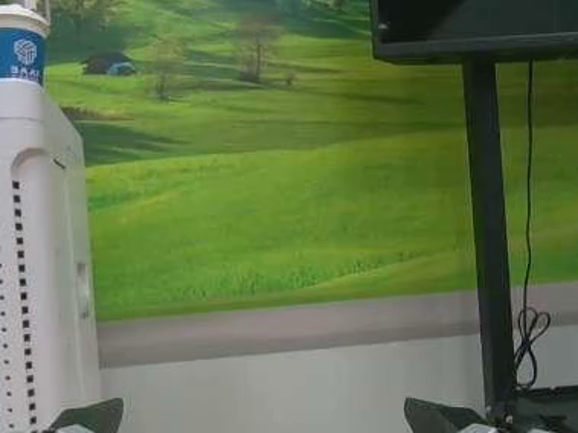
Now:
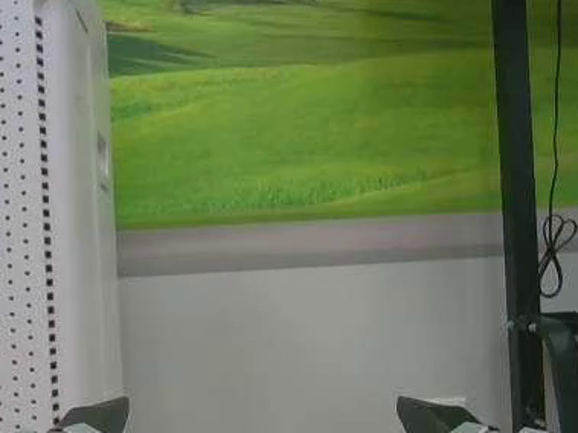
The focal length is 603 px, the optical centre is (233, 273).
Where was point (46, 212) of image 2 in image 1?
[29, 377]
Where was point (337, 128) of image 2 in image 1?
[315, 213]
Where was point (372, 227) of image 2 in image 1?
[352, 310]
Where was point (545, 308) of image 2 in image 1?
[520, 382]
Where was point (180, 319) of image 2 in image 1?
[164, 406]
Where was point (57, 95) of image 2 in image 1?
[36, 252]
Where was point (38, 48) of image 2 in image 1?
[17, 212]
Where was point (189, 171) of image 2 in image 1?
[169, 259]
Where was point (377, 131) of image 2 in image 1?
[354, 215]
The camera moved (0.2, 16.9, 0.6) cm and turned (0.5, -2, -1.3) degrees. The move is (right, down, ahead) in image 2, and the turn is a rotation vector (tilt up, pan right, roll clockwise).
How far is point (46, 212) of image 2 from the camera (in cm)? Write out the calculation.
In image 1: (29, 377)
Lens distortion: small
Without the rotation = (29, 377) rotated by (-0.5, 2, 1.3) degrees = (50, 377)
Parallax in y = 377 − 212 = 165 px
Pixels from centre = 377 − 273 = 104 px
Depth = (focal length × move down − pixels from centre × move ahead) ÷ parallax = (603 × 16.9 − 104 × 0.6) ÷ 165 = (10190.7 − 62.4) ÷ 165 = 10128.3 ÷ 165 = 61.4 cm
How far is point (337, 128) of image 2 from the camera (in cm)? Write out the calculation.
In image 1: (315, 213)
Lens distortion: small
Without the rotation = (315, 213) rotated by (-0.5, 2, 1.3) degrees = (338, 220)
Parallax in y = 220 − 128 = 92 px
Pixels from centre = 220 − 273 = -53 px
Depth = (focal length × move down − pixels from centre × move ahead) ÷ parallax = (603 × 16.9 − (-53) × 0.6) ÷ 92 = (10190.7 − (-31.8)) ÷ 92 = 10222.5 ÷ 92 = 111.1 cm
